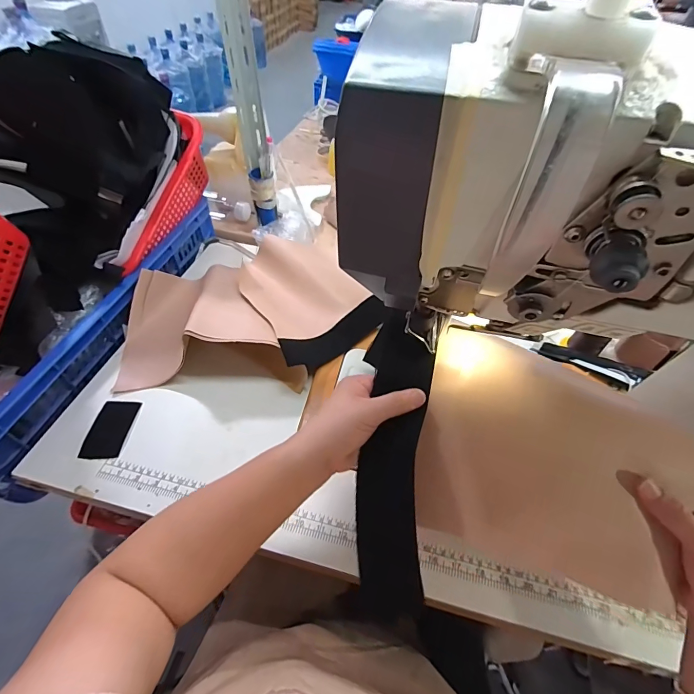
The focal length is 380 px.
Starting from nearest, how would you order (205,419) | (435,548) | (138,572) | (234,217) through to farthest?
(138,572)
(435,548)
(205,419)
(234,217)

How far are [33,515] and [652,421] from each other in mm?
1435

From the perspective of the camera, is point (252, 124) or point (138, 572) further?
point (252, 124)

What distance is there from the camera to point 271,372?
57.1 cm

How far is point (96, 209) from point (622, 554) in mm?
838

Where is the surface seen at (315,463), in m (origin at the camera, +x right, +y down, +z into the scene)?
(-0.026, 0.097, 0.318)

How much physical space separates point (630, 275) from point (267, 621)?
557mm

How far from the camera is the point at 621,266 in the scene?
17.1 cm

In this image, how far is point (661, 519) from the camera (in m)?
0.290

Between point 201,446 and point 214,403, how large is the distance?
6.3cm

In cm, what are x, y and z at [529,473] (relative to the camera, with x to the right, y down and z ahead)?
(15.4, 10.7, 32.1)

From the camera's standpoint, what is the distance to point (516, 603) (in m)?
0.390

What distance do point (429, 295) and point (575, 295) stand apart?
9.4cm

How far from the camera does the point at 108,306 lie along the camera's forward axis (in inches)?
22.54

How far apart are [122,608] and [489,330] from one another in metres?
0.348

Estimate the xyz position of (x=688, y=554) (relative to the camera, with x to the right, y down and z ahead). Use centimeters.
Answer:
(25.1, 15.3, 28.0)

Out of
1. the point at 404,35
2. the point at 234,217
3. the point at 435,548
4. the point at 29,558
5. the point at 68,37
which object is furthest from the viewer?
the point at 29,558

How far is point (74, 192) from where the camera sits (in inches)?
24.34

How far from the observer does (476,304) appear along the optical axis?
0.919 feet

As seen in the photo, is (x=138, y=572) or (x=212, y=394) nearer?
(x=138, y=572)

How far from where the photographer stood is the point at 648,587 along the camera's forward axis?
29.3 centimetres

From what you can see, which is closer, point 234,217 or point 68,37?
point 68,37

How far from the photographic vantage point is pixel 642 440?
0.311 meters
